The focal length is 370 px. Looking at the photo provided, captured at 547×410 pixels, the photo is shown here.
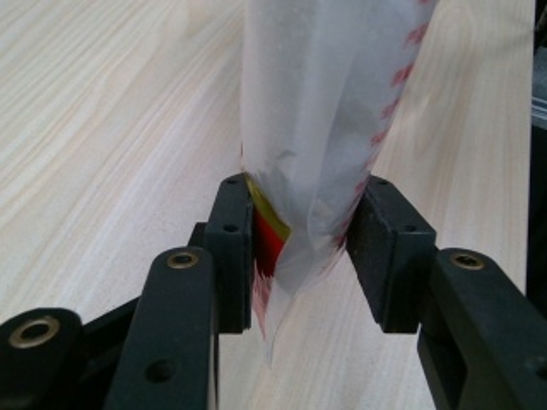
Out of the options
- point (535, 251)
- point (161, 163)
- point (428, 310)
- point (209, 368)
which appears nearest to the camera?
point (209, 368)

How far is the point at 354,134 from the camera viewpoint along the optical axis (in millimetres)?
74

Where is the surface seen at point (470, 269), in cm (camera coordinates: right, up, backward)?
(3.8, -1.2, -7.1)

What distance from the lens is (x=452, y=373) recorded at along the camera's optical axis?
6.6cm

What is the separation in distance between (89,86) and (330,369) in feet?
0.725

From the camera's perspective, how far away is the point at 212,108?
0.770 ft

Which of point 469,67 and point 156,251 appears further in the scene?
point 469,67

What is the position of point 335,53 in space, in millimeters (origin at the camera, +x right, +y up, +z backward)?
(11, 26, -62)

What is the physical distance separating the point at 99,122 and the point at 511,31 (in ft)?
1.043

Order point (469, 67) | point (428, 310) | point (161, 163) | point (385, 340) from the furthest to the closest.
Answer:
point (469, 67), point (161, 163), point (385, 340), point (428, 310)

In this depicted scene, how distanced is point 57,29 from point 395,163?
10.03 inches

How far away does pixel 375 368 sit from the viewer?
159 millimetres

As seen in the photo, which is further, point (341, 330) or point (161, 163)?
point (161, 163)

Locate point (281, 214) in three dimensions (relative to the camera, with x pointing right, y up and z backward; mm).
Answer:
(2, -2, -92)

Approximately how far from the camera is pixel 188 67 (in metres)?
0.254

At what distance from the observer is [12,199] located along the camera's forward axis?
194 mm

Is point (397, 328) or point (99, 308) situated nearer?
point (397, 328)

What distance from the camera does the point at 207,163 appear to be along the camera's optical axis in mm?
212

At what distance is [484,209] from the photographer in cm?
20.4

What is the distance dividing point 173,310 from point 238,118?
0.184m

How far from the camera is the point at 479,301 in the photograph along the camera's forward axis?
62 mm

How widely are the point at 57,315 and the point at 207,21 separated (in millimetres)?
272

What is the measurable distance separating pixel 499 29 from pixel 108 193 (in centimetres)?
31.8
